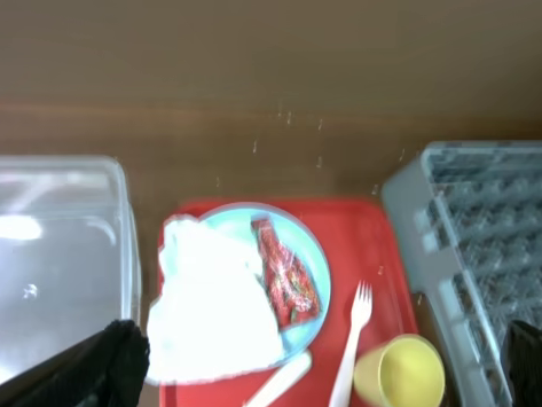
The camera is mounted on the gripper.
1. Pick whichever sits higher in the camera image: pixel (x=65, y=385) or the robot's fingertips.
the robot's fingertips
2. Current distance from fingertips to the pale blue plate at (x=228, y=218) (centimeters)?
~36.9 centimeters
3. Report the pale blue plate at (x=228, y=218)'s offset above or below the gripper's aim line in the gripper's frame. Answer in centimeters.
13.5 centimeters down
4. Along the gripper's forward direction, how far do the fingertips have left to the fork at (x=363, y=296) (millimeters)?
~306 millimeters
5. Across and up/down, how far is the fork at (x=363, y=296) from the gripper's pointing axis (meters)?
0.049 meters right and 0.238 meters down
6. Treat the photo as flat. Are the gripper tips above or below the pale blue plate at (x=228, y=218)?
below
